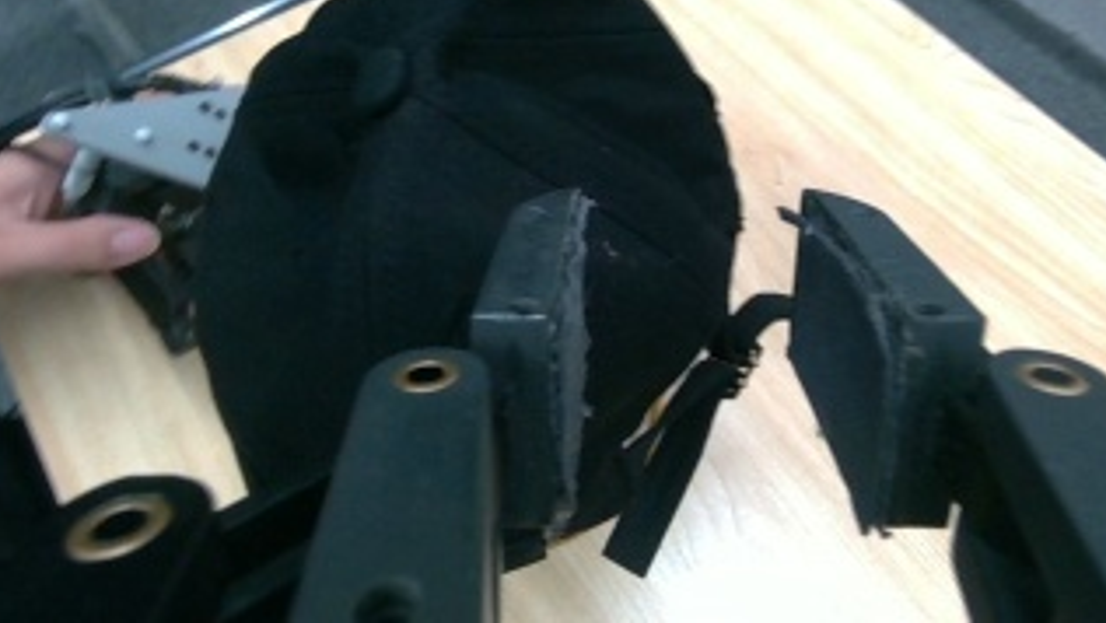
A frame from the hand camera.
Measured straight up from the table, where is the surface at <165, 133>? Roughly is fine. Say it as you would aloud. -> thirteen centimetres
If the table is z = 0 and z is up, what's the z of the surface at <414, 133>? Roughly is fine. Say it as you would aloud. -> twenty-six centimetres
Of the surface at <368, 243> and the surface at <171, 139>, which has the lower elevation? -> the surface at <171, 139>
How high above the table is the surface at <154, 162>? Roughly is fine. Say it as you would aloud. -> thirteen centimetres
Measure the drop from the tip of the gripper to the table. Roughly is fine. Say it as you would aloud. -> thirty centimetres
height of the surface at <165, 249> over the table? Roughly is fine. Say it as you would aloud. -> seven centimetres
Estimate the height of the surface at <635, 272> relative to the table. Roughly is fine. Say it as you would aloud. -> twenty-three centimetres
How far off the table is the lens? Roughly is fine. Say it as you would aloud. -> forty centimetres
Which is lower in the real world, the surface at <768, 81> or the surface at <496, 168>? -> the surface at <768, 81>
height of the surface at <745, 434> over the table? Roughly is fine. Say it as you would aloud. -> zero centimetres
